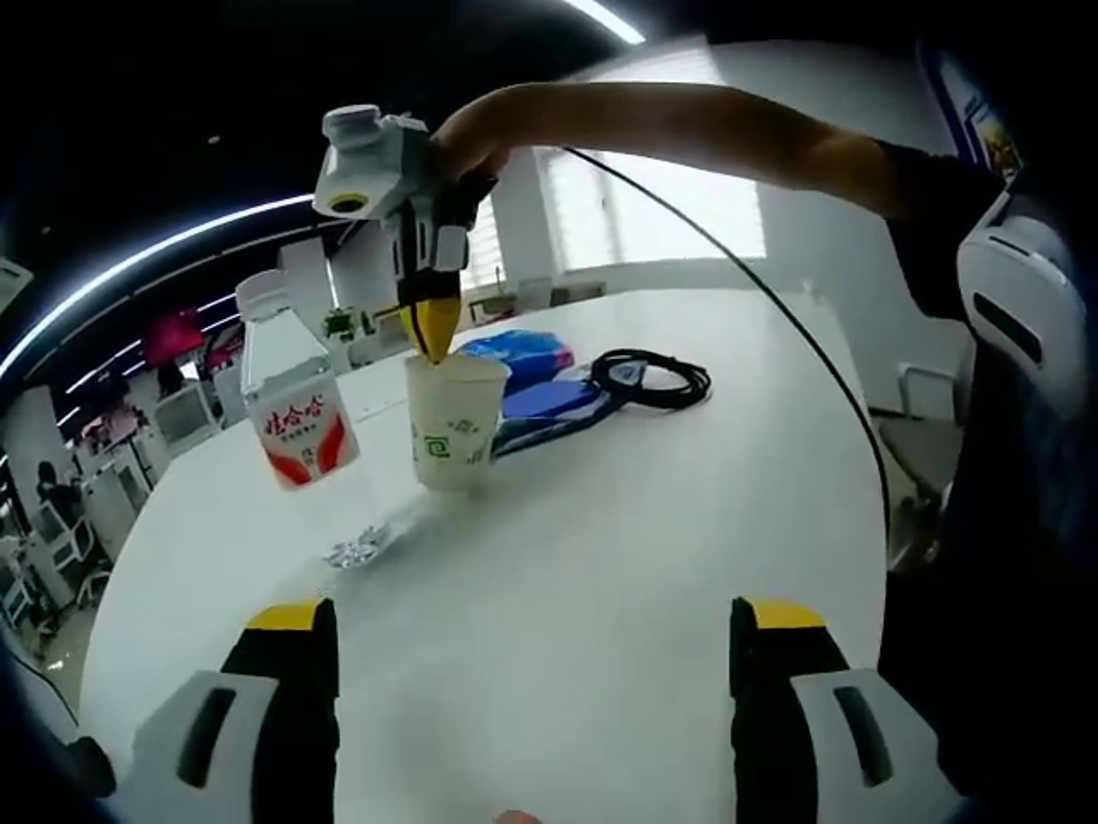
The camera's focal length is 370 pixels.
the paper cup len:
8.8 centimetres
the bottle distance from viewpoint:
14.8 centimetres
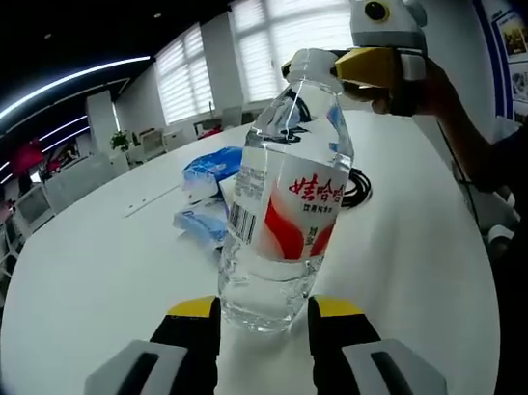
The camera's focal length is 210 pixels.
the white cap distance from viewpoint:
8.9 centimetres
